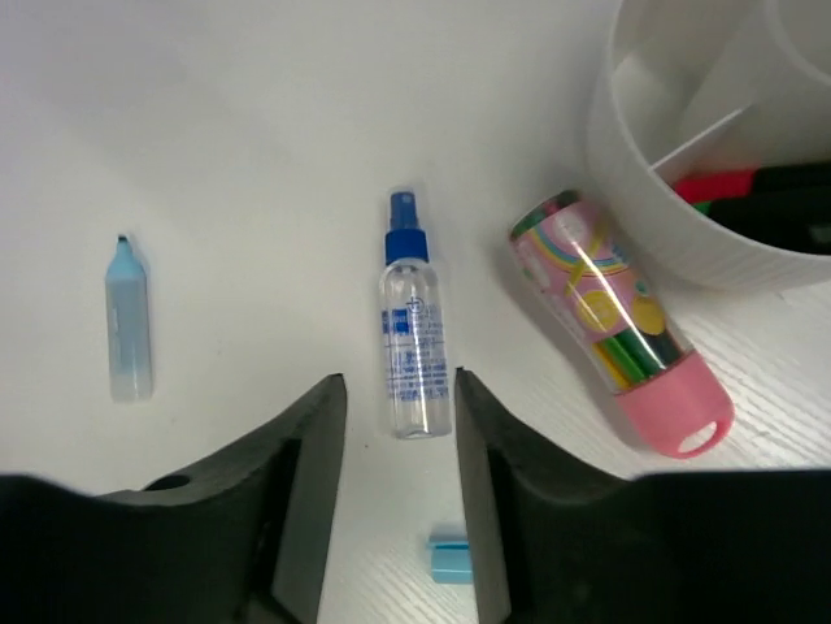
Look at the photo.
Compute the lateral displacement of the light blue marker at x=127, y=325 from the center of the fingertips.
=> 16.9 cm left
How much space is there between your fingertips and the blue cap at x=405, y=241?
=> 12.8 cm
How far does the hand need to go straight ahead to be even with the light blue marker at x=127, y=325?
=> 11.2 cm
